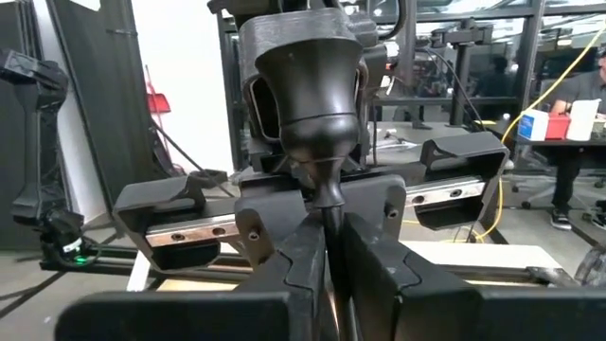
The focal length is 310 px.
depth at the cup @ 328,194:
102 mm
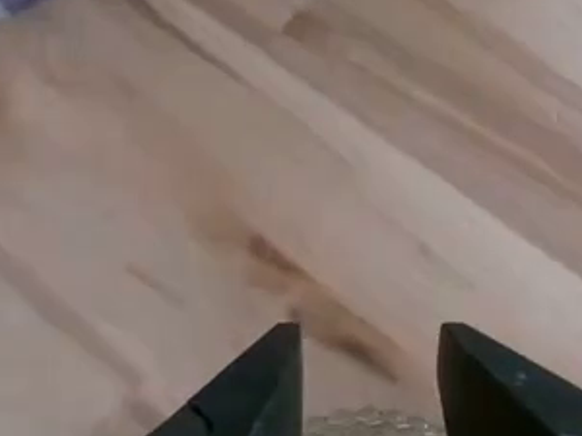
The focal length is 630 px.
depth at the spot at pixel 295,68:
192 mm
